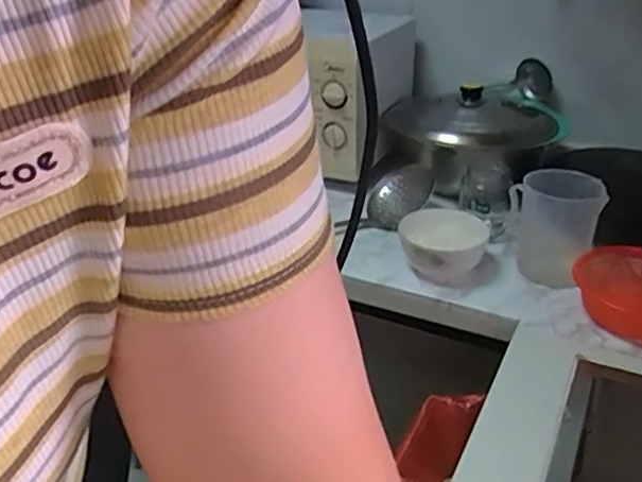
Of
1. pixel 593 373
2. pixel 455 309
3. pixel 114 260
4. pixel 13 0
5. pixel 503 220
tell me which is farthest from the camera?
pixel 503 220

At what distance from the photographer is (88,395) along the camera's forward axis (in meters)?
0.247

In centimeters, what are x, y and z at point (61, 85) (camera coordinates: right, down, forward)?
(-6.9, -4.1, 17.3)

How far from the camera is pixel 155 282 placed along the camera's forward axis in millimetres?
212

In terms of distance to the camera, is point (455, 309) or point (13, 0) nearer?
point (13, 0)

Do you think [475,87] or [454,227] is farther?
[475,87]

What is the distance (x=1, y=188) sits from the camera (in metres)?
0.175

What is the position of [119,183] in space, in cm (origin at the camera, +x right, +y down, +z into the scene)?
(-5.9, -1.7, 19.1)

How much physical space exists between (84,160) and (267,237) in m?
0.061

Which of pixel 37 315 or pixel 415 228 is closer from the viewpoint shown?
pixel 37 315

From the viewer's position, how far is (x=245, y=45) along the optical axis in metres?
0.193

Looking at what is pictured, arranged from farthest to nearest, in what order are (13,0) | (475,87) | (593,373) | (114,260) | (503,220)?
1. (475,87)
2. (503,220)
3. (593,373)
4. (114,260)
5. (13,0)

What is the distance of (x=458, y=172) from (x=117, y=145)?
0.895 meters

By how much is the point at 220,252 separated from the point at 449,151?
0.916 m

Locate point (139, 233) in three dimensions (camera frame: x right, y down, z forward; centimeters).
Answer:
(-5.6, -0.2, 20.1)

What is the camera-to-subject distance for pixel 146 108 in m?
0.186

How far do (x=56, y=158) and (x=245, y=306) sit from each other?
7.4 cm

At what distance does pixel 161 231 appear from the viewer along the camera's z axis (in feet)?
0.661

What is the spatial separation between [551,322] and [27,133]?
0.759 m

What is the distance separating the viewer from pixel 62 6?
16.6 centimetres

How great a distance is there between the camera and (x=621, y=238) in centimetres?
93.9

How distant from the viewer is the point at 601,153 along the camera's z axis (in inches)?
38.91

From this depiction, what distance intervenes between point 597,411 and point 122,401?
2.244ft
